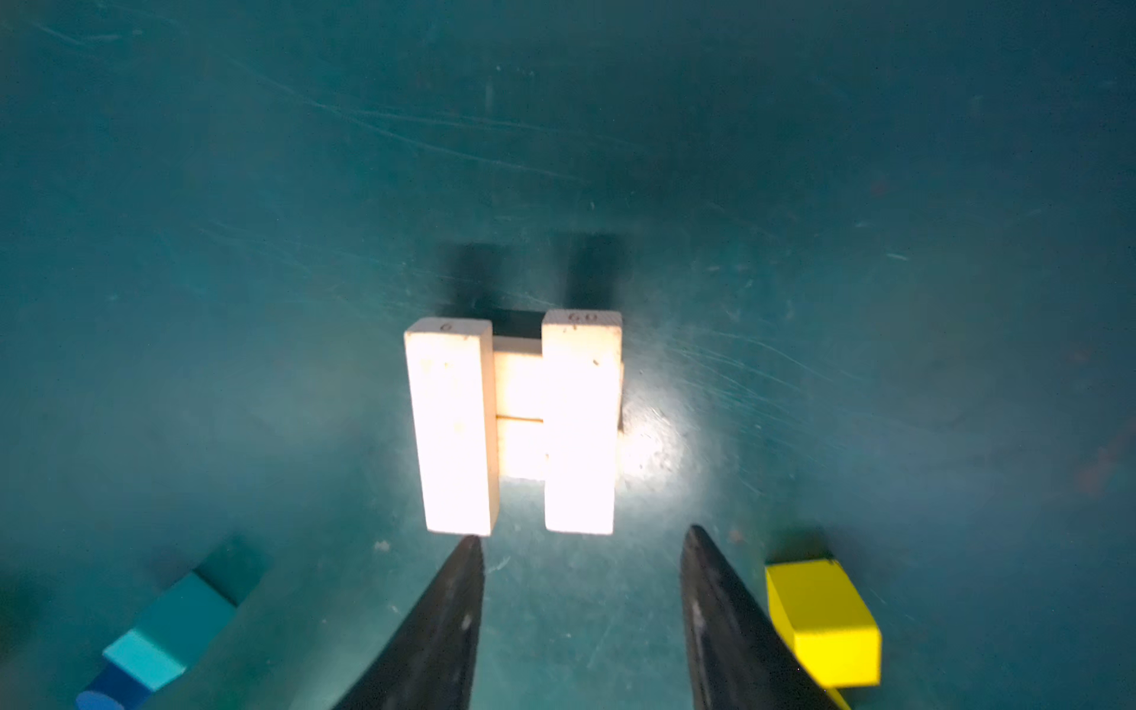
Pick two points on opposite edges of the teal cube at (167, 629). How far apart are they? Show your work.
Real size ≈ 3.3 cm
Opposite edges: (146, 608), (196, 659)
Size in the image = √((196 − 146)² + (659 − 608)²) = 71 px
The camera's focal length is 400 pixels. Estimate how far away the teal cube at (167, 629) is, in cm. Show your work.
Distance from the camera = focal length × real size / size in the image = 400 × 3.3 / 71 = 18.6 cm
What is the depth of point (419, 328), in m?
0.130
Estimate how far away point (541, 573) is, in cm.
19.2
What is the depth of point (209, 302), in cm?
16.1
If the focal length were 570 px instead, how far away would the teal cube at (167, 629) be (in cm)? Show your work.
Distance from the camera = focal length × real size / size in the image = 570 × 3.3 / 71 = 26.5 cm
